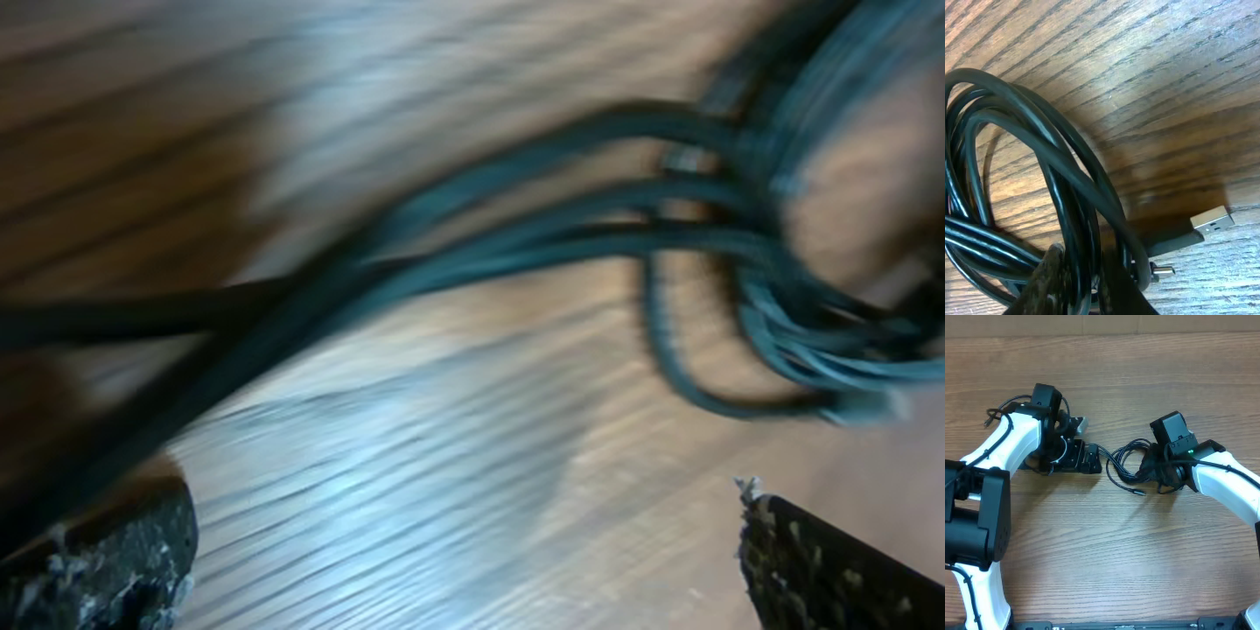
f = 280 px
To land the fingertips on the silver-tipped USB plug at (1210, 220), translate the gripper 0.05 m to the right, 0.01 m up and 0.01 m forward.
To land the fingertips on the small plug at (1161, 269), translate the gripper 0.03 m to the right, 0.02 m down and 0.02 m forward.
